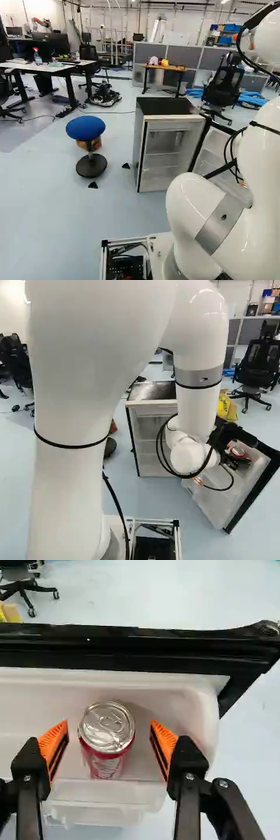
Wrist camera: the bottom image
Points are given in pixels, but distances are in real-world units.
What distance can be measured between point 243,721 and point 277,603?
1723mm

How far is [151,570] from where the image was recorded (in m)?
2.444

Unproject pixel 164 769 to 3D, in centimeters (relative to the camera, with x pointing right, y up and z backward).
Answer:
(1.9, -5.6, -16.0)

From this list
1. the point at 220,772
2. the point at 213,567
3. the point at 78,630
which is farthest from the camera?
the point at 213,567

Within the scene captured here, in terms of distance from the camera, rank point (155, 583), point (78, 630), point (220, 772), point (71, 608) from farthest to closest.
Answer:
point (155, 583) > point (71, 608) > point (220, 772) > point (78, 630)

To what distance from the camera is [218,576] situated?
250.4 cm

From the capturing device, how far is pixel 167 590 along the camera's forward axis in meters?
2.107

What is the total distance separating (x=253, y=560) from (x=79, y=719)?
3.923m

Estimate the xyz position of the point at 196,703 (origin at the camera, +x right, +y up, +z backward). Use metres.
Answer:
(0.049, -0.003, -0.179)

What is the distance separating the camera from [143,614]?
173.3cm

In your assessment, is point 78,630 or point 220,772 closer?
point 78,630

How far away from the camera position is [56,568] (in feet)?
7.310

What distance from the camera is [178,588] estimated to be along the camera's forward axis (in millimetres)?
2170

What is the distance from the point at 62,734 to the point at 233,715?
116.6 centimetres

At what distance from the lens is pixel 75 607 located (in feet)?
5.568

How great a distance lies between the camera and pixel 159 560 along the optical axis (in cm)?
269.2

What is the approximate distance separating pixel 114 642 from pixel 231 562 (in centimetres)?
361.5

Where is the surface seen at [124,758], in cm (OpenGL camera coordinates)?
(-1.6, -5.7, -18.8)

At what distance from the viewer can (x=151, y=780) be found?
9.24 inches

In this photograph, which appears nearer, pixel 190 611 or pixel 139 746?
pixel 139 746

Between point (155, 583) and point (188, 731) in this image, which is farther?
point (155, 583)

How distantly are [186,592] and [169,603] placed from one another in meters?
0.357

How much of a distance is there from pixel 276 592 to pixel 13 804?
120.03 inches
